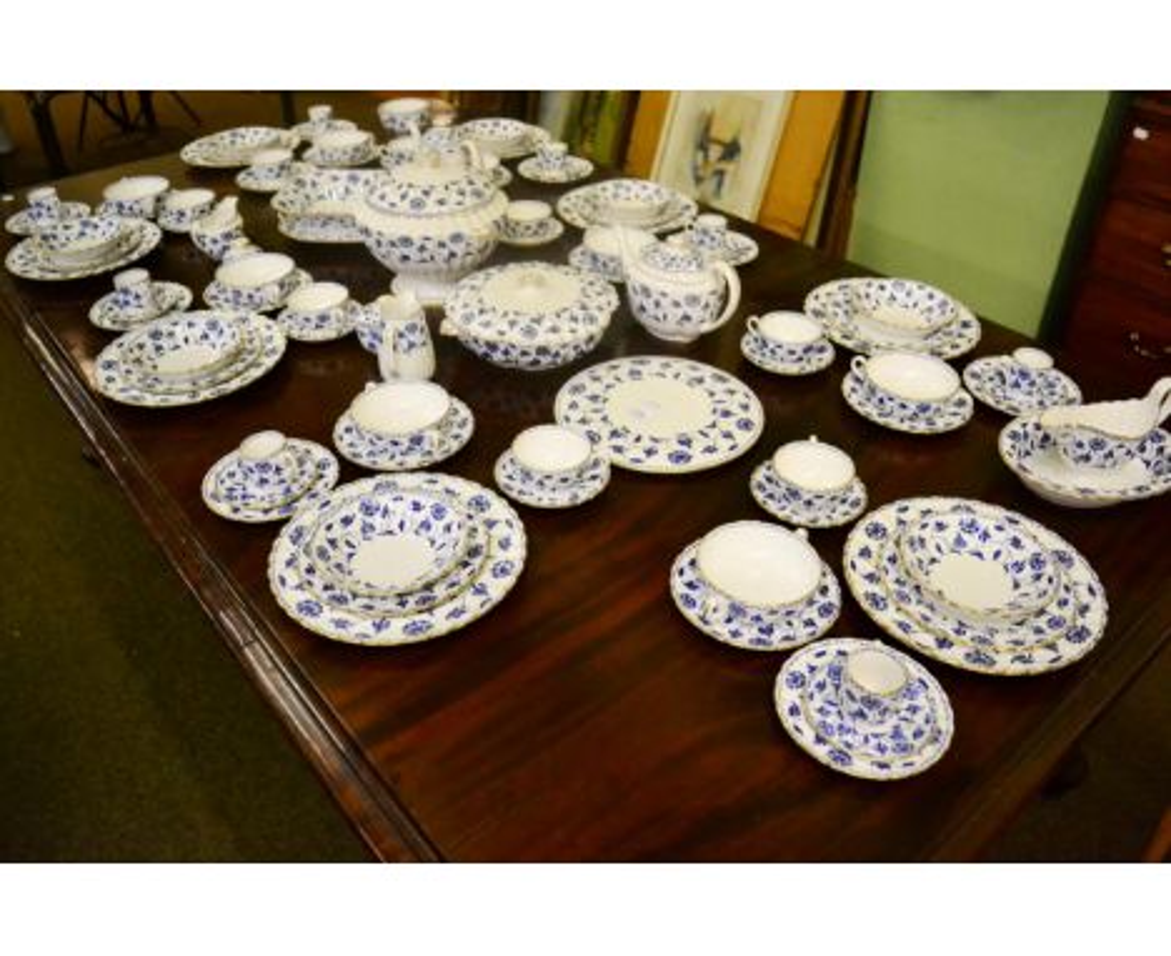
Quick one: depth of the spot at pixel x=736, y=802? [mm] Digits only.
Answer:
1242
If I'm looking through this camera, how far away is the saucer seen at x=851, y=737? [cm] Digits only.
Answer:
127.1
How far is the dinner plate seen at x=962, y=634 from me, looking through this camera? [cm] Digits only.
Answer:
137.1
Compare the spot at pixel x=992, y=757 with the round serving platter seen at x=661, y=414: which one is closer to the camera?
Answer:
spot at pixel x=992, y=757
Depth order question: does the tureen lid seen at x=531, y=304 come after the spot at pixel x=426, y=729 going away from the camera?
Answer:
Yes.
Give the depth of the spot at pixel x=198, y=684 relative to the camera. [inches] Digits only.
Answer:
88.3
